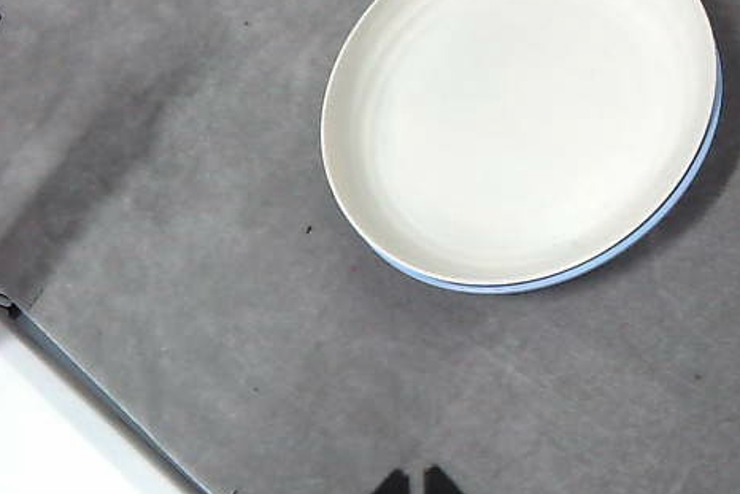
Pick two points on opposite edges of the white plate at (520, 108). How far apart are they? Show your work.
Real span ≈ 20.6 cm
Edge pixels: (321, 117), (718, 117)
Span in the image = 718 - 321 = 397 px
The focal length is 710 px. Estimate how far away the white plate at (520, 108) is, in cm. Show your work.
Depth = focal length * real span / span in the image = 710 * 20.6 / 397 = 36.8 cm
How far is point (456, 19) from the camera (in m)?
0.422
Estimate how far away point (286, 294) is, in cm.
41.6
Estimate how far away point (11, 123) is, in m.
0.569
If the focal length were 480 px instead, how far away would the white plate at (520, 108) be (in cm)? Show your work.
Depth = focal length * real span / span in the image = 480 * 20.6 / 397 = 24.9 cm
